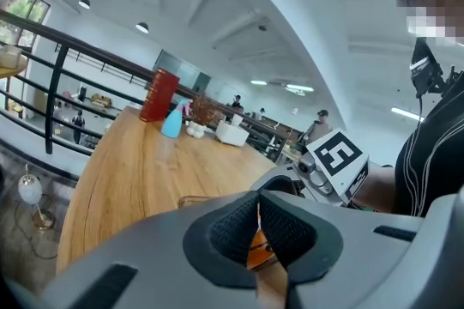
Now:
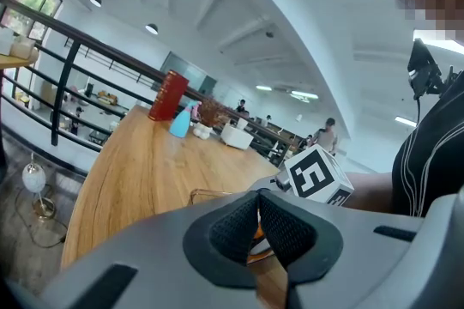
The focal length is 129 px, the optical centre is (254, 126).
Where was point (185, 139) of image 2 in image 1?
[178, 139]
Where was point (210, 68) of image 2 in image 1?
[204, 64]
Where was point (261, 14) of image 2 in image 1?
[253, 7]
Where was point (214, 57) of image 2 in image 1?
[207, 54]
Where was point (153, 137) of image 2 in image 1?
[144, 139]
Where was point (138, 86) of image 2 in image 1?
[131, 87]
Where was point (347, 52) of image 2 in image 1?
[342, 44]
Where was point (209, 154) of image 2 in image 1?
[204, 153]
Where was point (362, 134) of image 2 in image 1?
[358, 125]
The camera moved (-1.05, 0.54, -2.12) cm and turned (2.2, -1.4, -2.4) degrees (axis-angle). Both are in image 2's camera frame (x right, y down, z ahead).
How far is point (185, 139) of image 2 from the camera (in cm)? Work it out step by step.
Same point in image 1: (178, 139)
Lens distortion: too large to triangulate
Depth ≈ 60.2 cm
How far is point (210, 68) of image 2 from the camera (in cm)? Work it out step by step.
Same point in image 1: (204, 64)
Lens distortion: too large to triangulate
Depth ≈ 552.2 cm
